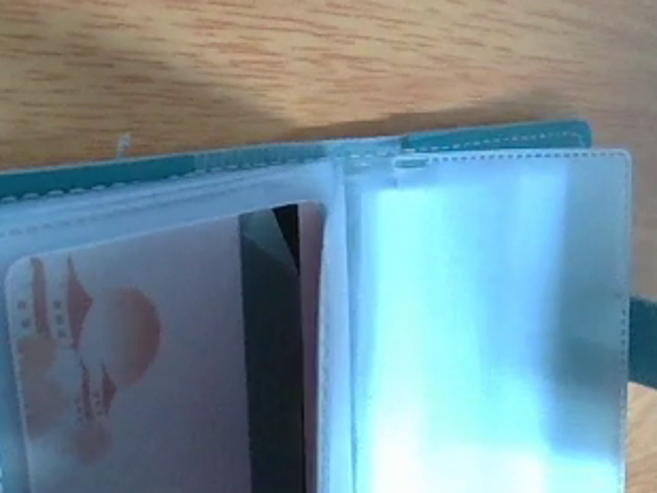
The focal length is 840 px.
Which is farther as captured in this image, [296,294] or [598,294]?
[598,294]

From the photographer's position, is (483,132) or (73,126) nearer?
(73,126)

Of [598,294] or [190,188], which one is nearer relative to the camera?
[190,188]

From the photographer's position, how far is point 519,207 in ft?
0.50

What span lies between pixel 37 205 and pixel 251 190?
32 mm

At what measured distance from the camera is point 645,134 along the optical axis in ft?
0.70

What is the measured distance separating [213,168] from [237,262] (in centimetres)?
1.7

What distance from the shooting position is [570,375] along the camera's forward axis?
16.1 cm

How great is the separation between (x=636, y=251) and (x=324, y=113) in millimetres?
115

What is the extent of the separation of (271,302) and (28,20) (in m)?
0.05

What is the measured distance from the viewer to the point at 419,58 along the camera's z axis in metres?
0.15

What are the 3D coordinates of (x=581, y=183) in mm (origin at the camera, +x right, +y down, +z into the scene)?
(47, -12, 158)

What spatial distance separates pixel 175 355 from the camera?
0.360 feet

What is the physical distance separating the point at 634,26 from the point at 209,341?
0.14 meters

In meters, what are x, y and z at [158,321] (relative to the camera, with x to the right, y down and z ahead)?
(-0.022, 0.010, 0.107)

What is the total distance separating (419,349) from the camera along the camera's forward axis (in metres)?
0.14

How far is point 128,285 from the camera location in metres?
0.10

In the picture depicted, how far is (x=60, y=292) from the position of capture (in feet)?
0.32

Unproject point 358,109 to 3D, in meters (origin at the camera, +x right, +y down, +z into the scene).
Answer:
(0.005, -0.023, 0.145)

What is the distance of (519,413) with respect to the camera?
156 mm

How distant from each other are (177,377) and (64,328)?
18mm
